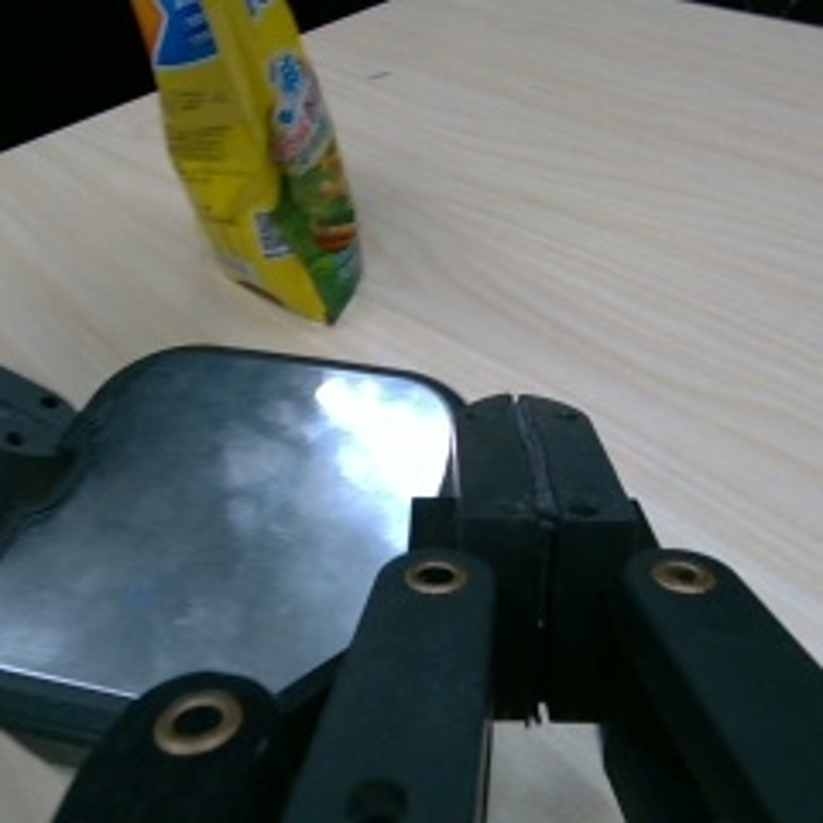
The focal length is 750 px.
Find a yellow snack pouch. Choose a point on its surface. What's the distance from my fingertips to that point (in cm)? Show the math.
Where the fingertips would meet: at (510, 454), depth ≈ 11.2 cm
Yellow snack pouch: at (241, 108), depth ≈ 23.8 cm
Forward = object depth - fingertip depth = 23.8 - 11.2 = 12.6 cm
Right of the fingertips ≈ -7.6 cm
Down from the fingertips ≈ -10.4 cm
Total distance = √(forward² + right² + down²) = √(12.6² + (-7.6)² + (-10.4)²) = 18.0 cm
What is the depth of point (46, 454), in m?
0.130
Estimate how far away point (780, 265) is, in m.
0.300
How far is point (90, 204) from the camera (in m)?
0.385
